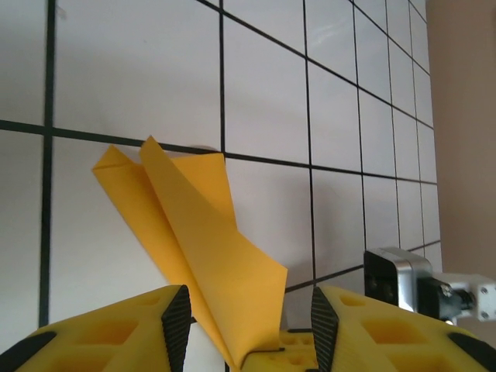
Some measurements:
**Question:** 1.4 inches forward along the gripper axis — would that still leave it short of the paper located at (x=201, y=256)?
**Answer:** yes

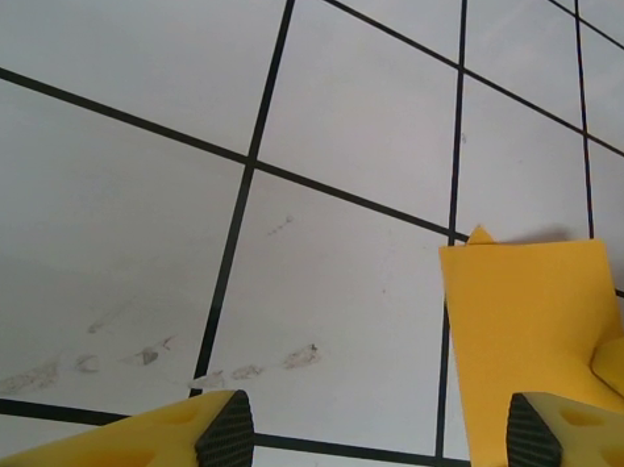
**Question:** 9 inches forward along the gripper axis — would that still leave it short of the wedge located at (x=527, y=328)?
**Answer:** no

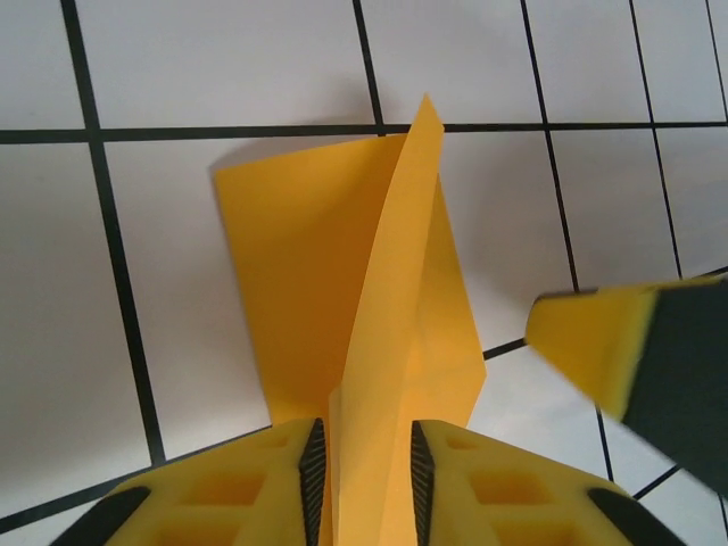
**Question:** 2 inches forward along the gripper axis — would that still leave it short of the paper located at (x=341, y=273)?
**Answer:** yes

